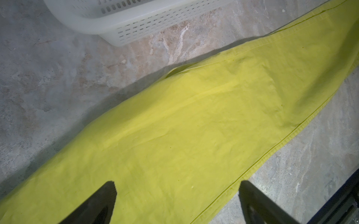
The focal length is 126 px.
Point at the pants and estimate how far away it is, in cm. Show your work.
Pixel: (194, 126)
Opposite edges: (159, 80), (232, 195)
Apparent span = √((232 − 159)² + (195 − 80)²) = 136 px
Real span ≈ 26.1 cm
Distance = focal length × real span ÷ apparent span = 126 × 26.1 ÷ 136 = 24.2 cm
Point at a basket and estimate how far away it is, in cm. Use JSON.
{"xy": [126, 21], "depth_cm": 13.5}
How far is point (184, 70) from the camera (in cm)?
24.4
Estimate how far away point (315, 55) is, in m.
0.320
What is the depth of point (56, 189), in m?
0.199
